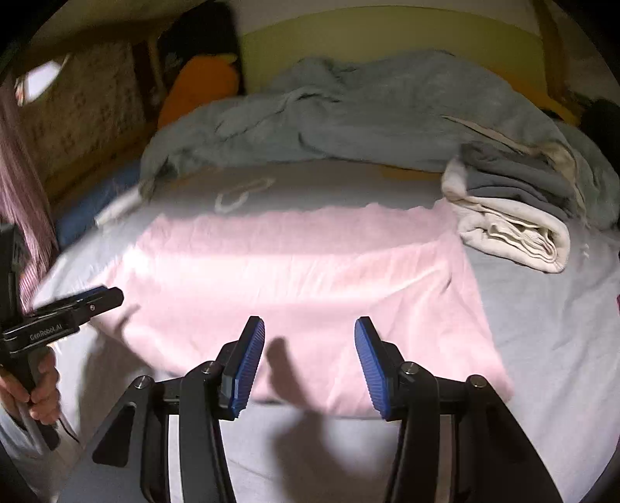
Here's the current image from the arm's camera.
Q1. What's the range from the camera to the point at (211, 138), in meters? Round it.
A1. 0.65 m.

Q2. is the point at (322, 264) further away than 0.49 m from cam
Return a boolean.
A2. False

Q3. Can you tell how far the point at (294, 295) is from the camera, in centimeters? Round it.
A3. 19 cm.

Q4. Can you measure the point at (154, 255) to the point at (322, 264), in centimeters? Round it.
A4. 24 cm.

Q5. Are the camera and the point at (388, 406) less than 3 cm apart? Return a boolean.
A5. False

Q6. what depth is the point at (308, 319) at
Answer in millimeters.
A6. 176 mm.

